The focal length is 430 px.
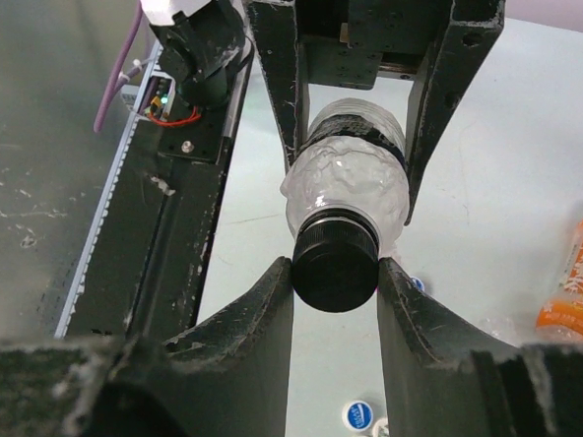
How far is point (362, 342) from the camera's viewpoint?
0.465m

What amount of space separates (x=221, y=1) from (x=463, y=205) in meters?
0.373

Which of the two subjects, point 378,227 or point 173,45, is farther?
point 173,45

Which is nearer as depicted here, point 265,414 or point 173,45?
point 265,414

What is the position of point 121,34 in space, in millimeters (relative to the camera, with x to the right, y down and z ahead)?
(-233, -254, 609)

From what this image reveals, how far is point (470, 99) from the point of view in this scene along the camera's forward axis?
0.600m

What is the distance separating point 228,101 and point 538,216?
438 mm

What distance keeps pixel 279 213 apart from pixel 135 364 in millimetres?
476

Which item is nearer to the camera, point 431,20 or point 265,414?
point 265,414

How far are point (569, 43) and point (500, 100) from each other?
7.87 inches

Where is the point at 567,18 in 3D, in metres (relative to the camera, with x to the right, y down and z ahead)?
(0.490, -0.356, 0.694)

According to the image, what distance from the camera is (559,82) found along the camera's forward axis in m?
0.625

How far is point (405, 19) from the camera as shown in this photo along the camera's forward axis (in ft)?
0.576

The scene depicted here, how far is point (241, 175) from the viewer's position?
1.755 feet

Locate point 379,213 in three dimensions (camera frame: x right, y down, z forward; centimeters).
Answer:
(3.5, -0.2, 16.5)

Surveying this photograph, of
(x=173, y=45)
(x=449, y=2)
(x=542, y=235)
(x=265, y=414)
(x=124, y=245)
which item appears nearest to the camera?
(x=265, y=414)

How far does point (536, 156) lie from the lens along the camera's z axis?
0.569 m

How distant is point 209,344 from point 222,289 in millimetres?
411

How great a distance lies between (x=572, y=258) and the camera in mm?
471

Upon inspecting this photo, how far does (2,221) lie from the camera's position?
49.7cm

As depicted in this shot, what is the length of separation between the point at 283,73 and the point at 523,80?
0.583 metres

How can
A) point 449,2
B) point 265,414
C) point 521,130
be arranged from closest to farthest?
point 265,414 → point 449,2 → point 521,130

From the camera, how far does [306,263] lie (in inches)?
5.39
